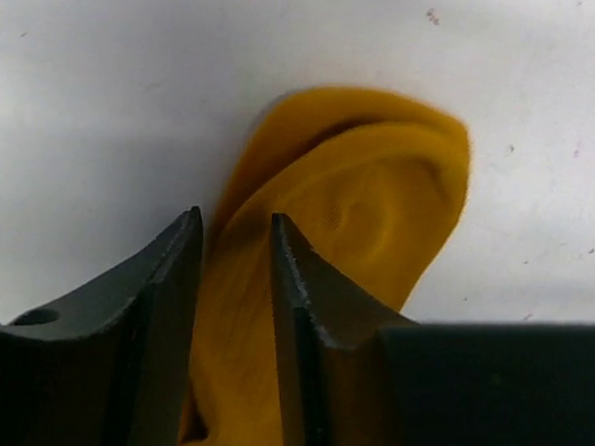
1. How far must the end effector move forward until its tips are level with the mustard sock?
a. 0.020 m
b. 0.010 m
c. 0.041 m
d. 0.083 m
a. 0.020 m
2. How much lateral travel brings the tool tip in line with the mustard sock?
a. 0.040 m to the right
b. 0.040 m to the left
a. 0.040 m to the right
